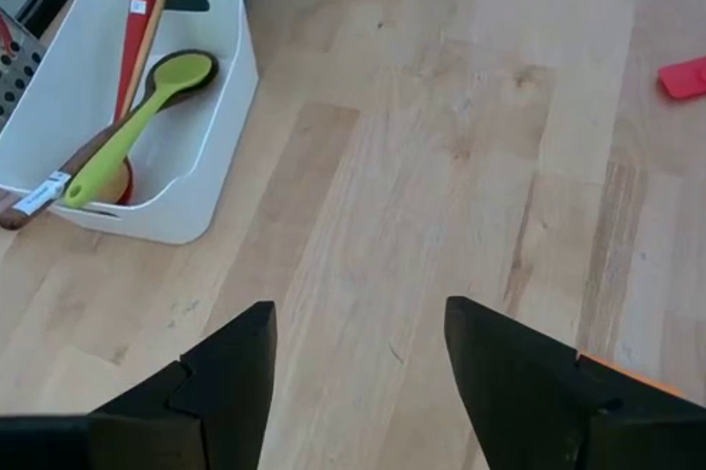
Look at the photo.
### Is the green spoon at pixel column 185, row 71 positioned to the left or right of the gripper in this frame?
left

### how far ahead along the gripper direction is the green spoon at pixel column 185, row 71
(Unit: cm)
30.7 cm

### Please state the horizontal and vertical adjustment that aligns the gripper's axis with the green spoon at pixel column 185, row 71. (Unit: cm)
11.7 cm left, 5.2 cm up

